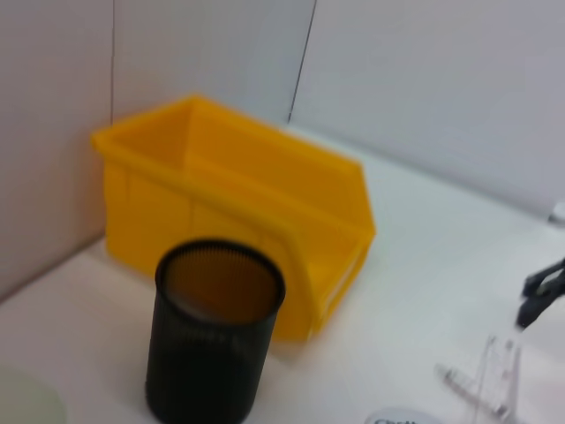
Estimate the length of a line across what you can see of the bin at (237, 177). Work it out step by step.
True span ≈ 25.8 cm
Edge pixels: (91, 137), (358, 273)
Span in the image = sqrt((358 - 91)^2 + (273 - 137)^2) = 300 px
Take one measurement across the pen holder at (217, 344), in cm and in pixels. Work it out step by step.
True span ≈ 7.4 cm
Edge pixels: (152, 328), (270, 338)
Span in the image = sqrt((270 - 152)^2 + (338 - 328)^2) = 118 px
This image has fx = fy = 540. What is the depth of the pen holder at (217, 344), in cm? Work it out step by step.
Distance from the camera = focal length * true span / span in the image = 540 * 7.4 / 118 = 33.9 cm
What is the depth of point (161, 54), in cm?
48.6
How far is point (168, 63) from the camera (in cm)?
50.1
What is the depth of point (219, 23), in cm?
55.2
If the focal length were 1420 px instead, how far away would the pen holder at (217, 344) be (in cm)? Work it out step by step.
Distance from the camera = focal length * true span / span in the image = 1420 * 7.4 / 118 = 89.1 cm
